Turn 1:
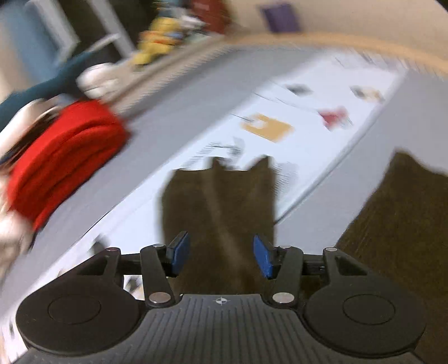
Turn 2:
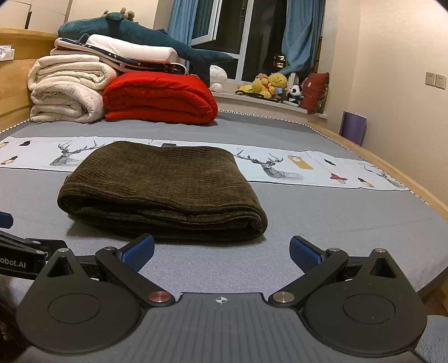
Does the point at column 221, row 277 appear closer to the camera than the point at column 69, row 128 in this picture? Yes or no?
Yes
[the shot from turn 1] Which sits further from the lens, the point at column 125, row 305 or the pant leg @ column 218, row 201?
pant leg @ column 218, row 201
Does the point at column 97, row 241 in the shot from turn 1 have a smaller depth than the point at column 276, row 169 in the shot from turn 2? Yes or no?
Yes
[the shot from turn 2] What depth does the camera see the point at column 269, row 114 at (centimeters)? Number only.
153.1
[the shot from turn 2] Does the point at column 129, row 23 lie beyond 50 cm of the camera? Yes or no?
Yes
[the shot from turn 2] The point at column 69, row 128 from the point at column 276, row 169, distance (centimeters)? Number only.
87.4
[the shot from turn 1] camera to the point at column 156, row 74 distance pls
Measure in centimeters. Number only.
107.9
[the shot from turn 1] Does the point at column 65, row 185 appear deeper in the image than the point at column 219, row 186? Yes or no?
Yes
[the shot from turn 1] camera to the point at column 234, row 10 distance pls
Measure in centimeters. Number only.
102.0
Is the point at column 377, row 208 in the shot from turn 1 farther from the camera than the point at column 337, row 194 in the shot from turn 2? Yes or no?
No
